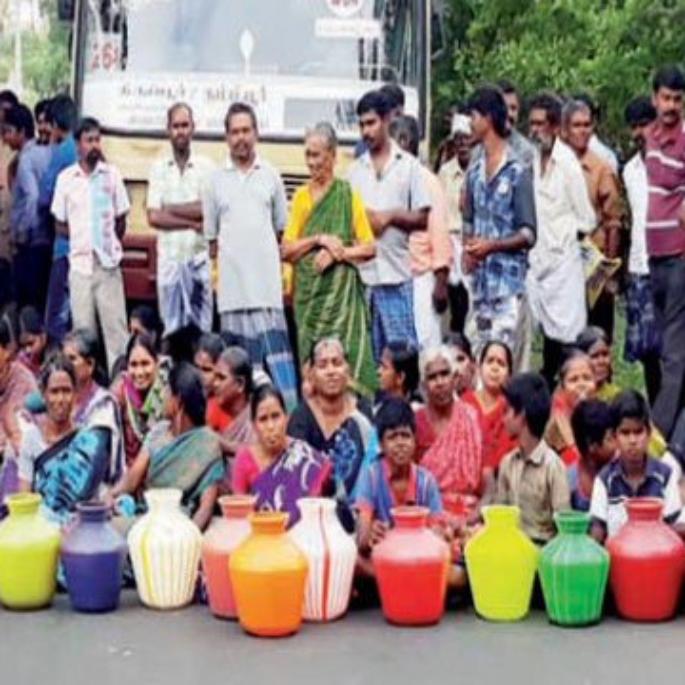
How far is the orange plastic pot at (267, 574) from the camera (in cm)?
492.6
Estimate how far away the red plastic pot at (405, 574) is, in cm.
504.3
